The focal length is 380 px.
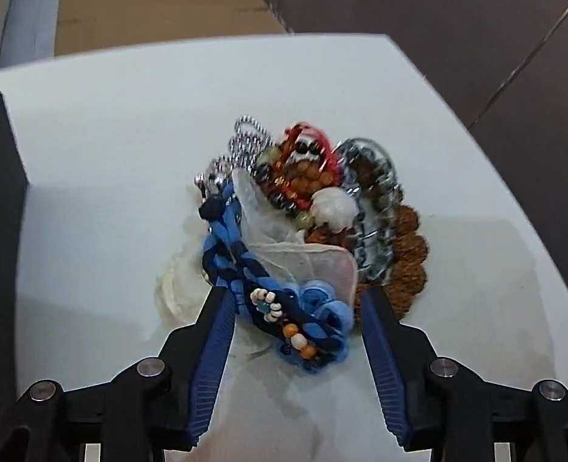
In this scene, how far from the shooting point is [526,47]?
18.05 inches

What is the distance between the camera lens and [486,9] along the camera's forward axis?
1.624 feet

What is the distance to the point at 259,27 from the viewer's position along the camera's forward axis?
3.243 ft

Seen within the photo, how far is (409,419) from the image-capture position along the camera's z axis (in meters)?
0.07

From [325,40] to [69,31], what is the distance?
34.11 inches

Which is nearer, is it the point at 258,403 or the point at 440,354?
the point at 258,403

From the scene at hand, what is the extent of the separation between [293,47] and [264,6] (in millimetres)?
1001

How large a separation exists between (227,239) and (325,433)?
91mm

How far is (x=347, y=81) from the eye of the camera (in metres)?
0.25

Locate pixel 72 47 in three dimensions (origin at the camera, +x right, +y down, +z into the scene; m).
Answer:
(-0.538, -0.446, 0.752)

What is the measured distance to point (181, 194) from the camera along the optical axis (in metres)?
0.17

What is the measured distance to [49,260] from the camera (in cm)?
13.8

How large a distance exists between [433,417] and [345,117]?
0.20 meters

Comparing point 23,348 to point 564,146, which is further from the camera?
point 564,146

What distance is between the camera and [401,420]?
69 millimetres

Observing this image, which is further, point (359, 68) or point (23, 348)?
point (359, 68)

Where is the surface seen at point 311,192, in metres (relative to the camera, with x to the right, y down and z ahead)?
(0.012, -0.016, 0.160)

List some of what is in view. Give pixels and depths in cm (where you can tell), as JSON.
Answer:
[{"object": "blue braided bracelet", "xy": [268, 292]}, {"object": "sheer white pouch", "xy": [292, 244], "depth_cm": 14.5}, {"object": "grey-bead bracelet", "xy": [370, 202]}, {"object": "brown knobbly bead ring", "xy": [408, 257]}, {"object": "silver chain", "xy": [250, 140]}]
